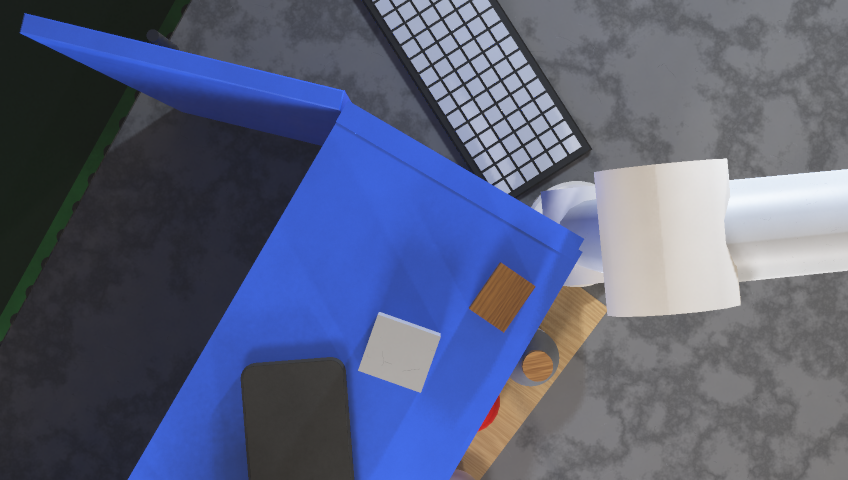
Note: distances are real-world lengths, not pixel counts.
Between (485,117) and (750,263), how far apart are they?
2.253 feet

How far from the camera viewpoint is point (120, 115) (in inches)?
87.81

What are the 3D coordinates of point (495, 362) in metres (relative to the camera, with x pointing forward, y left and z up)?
(0.955, -0.049, -0.084)

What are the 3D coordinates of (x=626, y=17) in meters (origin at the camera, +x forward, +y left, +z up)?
(1.598, -0.232, 0.255)

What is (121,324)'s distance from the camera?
160.1 centimetres

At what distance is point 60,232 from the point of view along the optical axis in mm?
2232

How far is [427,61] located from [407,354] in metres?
0.715

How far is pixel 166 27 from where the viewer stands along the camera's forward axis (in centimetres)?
222.9

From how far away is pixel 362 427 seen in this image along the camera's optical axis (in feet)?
3.134

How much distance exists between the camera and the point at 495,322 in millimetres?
939

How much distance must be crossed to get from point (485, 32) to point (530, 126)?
118mm

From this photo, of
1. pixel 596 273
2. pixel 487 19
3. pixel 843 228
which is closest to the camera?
pixel 843 228

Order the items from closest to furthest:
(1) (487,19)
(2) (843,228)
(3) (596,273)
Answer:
(2) (843,228)
(3) (596,273)
(1) (487,19)

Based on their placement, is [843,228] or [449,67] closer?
[843,228]

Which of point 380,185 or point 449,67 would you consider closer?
point 380,185

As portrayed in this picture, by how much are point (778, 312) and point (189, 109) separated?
2.307 feet

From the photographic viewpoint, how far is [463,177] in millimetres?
954

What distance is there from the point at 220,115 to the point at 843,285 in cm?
73.2

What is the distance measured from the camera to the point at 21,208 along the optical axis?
2.024 metres

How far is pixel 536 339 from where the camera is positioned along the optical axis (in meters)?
1.437

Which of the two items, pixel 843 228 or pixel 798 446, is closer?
pixel 843 228

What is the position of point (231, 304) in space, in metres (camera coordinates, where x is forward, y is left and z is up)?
(0.955, 0.132, -0.044)

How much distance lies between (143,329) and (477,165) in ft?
1.401
